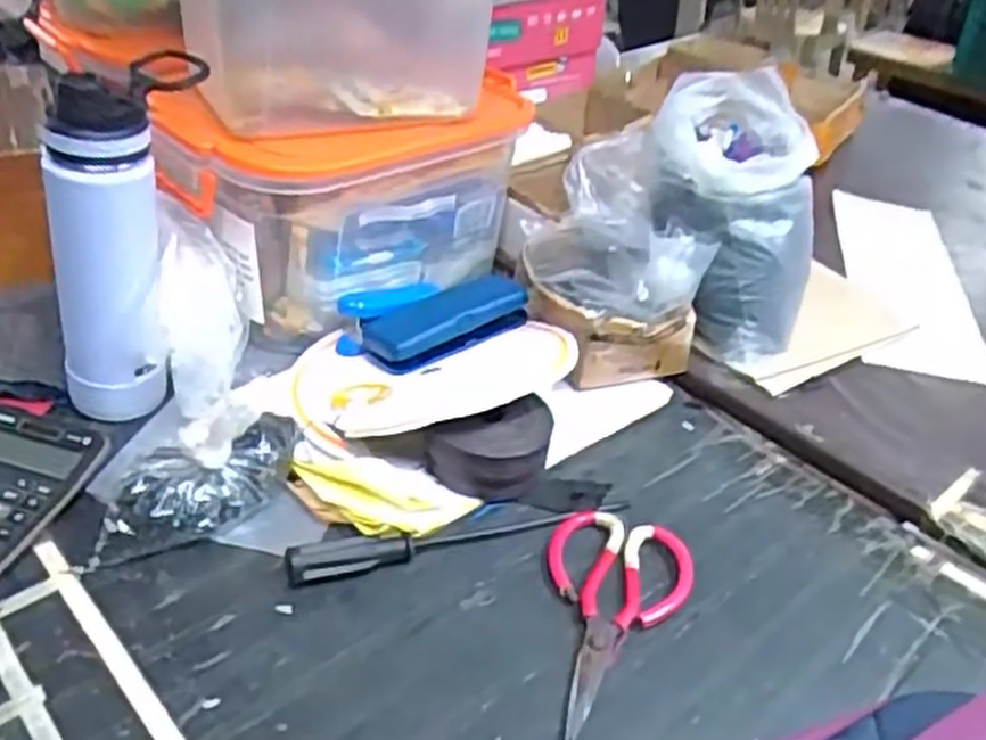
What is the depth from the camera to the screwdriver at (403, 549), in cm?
64.4
